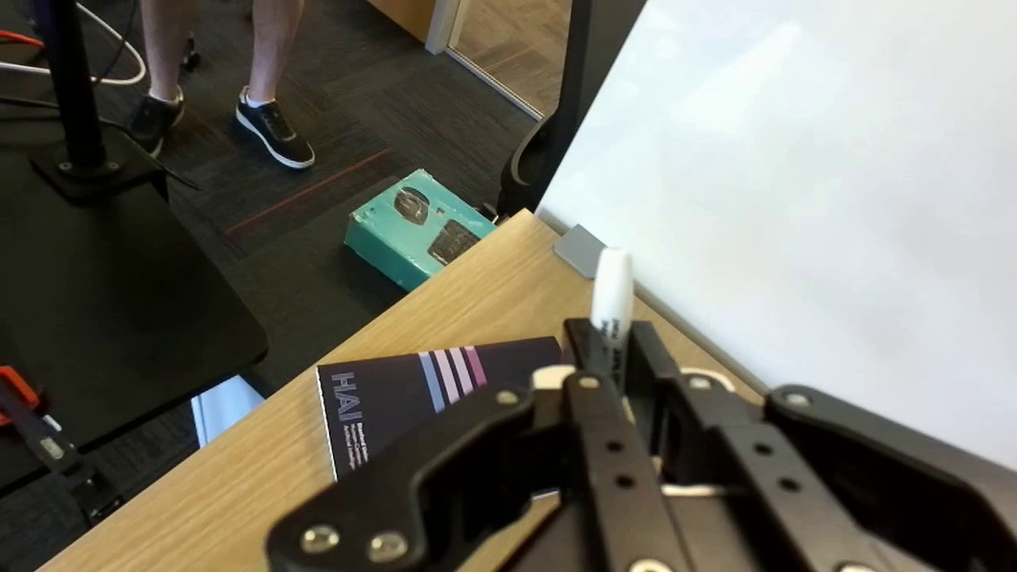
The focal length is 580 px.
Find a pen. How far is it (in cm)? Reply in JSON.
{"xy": [612, 280], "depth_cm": 16.3}
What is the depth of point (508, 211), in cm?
110.1
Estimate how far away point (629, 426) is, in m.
0.104
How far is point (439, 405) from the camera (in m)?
0.451
